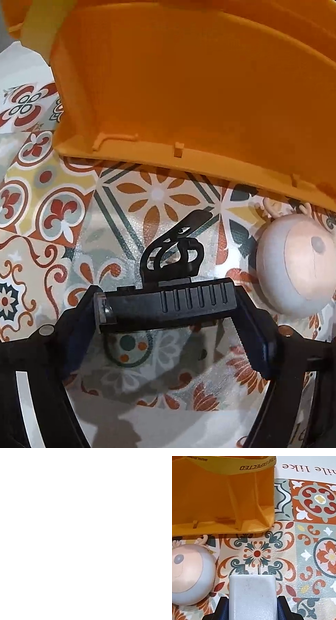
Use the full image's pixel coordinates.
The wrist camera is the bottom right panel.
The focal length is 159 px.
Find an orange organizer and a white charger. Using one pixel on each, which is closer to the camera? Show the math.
Orange organizer: pixel (183, 497), depth ≈ 14.9 cm
White charger: pixel (253, 606), depth ≈ 11.0 cm
Compare the depths: 11.0 < 14.9
Closer to the camera: white charger
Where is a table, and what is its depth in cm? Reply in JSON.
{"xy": [326, 459], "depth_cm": 27.9}
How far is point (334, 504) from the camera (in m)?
0.214
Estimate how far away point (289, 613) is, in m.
0.096
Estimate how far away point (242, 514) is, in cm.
17.4
